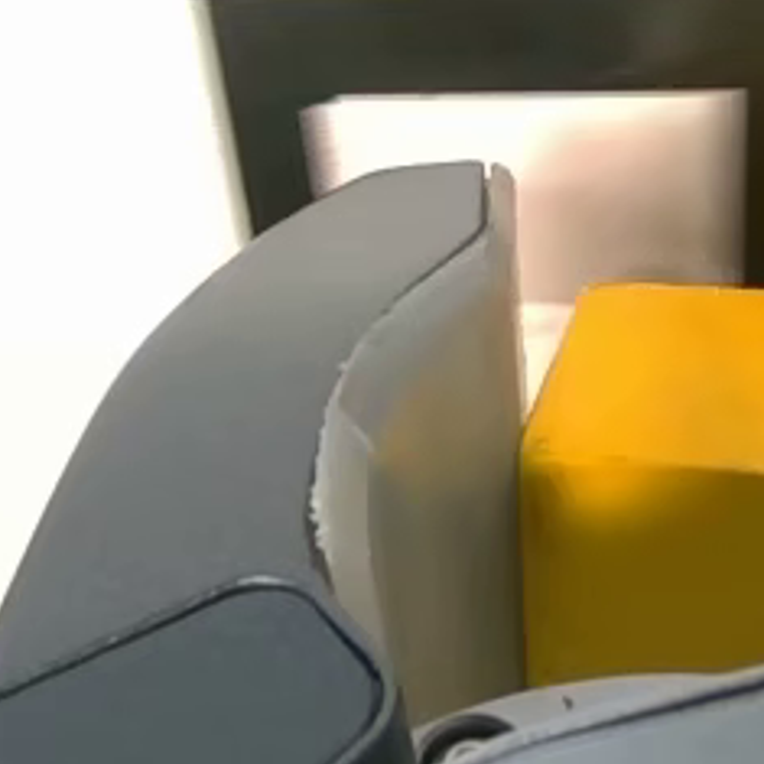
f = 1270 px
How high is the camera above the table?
18.0 centimeters
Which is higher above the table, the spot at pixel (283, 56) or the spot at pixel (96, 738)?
the spot at pixel (96, 738)
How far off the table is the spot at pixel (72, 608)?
12.7 centimeters
